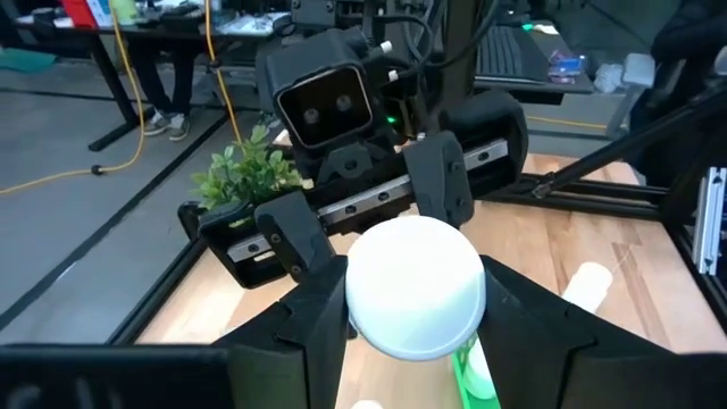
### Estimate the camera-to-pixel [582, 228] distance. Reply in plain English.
About 0.60 metres from the camera.

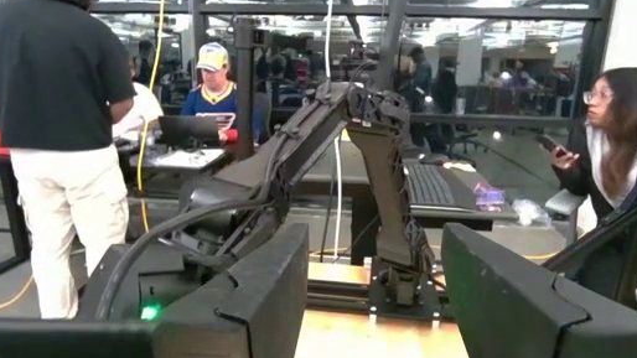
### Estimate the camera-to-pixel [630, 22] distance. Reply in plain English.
About 2.71 metres from the camera.

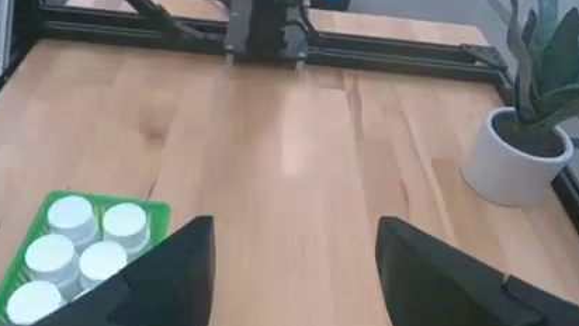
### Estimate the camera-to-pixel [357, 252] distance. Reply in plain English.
About 0.47 metres from the camera.

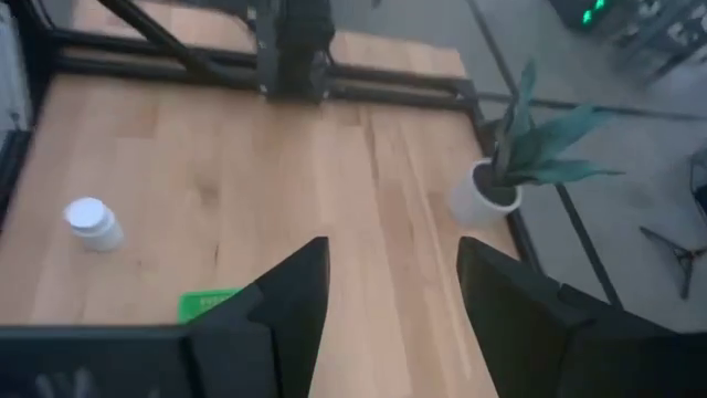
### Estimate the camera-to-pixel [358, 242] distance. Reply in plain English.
About 0.53 metres from the camera.

